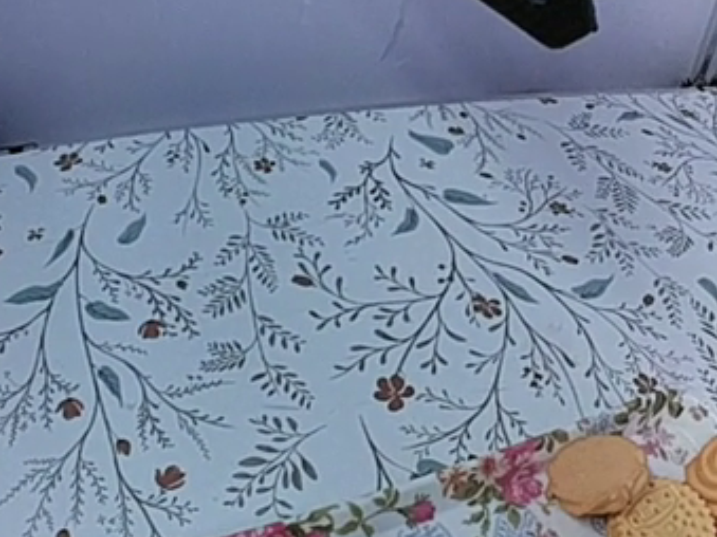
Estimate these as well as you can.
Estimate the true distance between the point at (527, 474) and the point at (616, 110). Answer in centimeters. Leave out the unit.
35.7
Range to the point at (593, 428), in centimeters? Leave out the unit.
29.2
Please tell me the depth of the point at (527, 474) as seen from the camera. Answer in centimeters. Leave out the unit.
28.4
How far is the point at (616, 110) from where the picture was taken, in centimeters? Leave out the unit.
53.9
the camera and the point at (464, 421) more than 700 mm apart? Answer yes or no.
no
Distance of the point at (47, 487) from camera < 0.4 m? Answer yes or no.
yes
